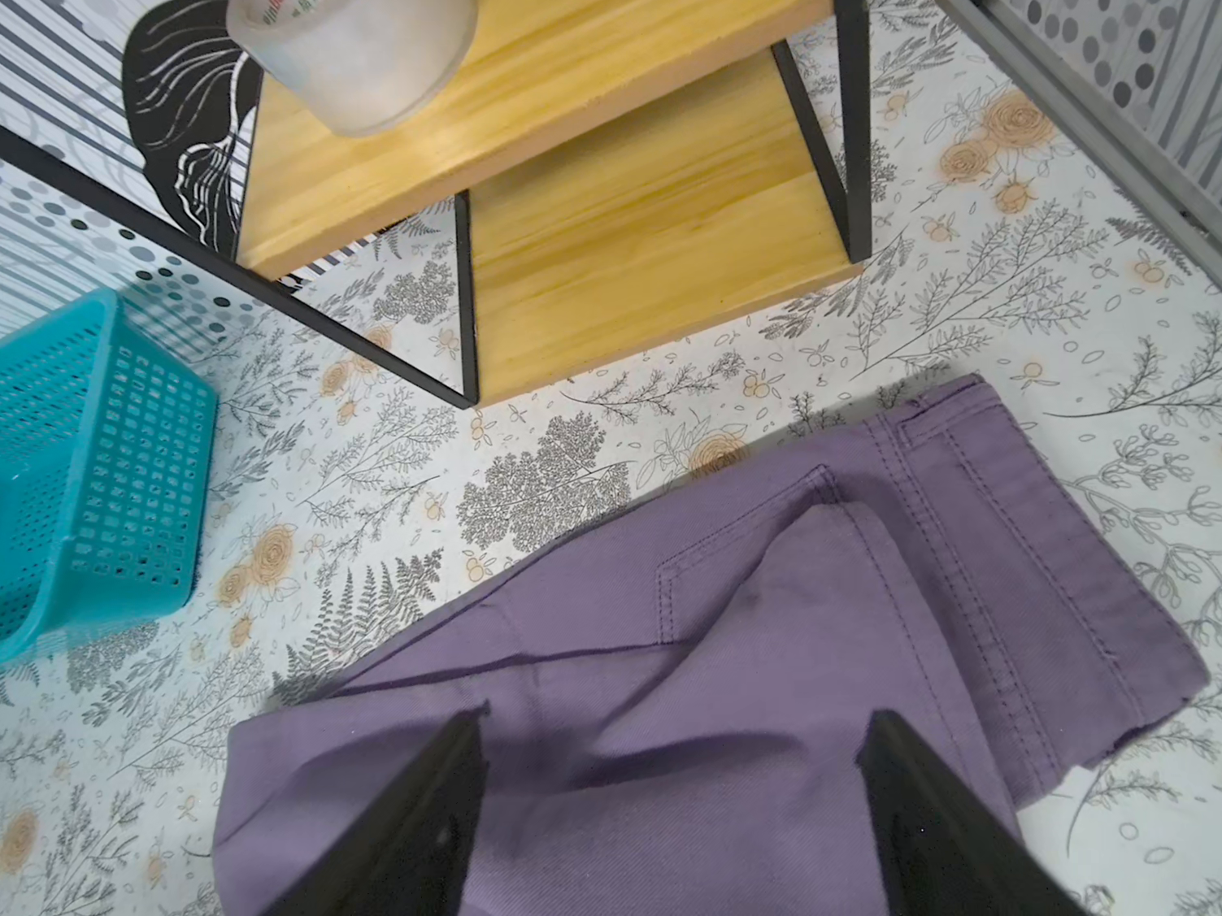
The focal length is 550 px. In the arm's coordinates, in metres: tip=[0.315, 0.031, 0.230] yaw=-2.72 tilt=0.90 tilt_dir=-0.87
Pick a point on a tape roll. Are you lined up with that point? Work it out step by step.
Tape roll: at (353, 16)
Where the gripper would land if lowered vertically: (812, 694)
Error right in the image ≈ -0.133 m
Error up in the image ≈ 0.231 m
Image right, in the arm's axes = (cos(yaw), sin(yaw)) = (cos(-2.72), sin(-2.72)) = (-0.912, -0.409)
Image up, in the arm's axes = (-sin(yaw), cos(yaw)) = (0.409, -0.912)
Move = error right × image right + error up × image up = -0.133 × (-0.912, -0.409) + 0.231 × (0.409, -0.912) = (0.216, -0.156) m
New position = tip + move = (0.315, 0.031) + (0.216, -0.156) = (0.531, -0.125) m
Distance to move = √(0.216² + (-0.156)²) = 0.266 m
Lined up (within 0.02 m)? 0.266 ≥ 0.02, so no
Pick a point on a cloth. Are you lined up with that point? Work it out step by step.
Cloth: at (884, 565)
Where the gripper would land if lowered vertically: (812, 694)
Error right in the image ≈ 0.042 m
Error up in the image ≈ 0.051 m
Image right, in the arm's axes = (cos(yaw), sin(yaw)) = (cos(-2.72), sin(-2.72)) = (-0.912, -0.409)
Image up, in the arm's axes = (-sin(yaw), cos(yaw)) = (0.409, -0.912)
Move = error right × image right + error up × image up = 0.042 × (-0.912, -0.409) + 0.051 × (0.409, -0.912) = (-0.017, -0.064) m
New position = tip + move = (0.315, 0.031) + (-0.017, -0.064) = (0.298, -0.033) m
Distance to move = √((-0.017)² + (-0.064)²) = 0.066 m
Lined up (within 0.02 m)? 0.066 ≥ 0.02, so no
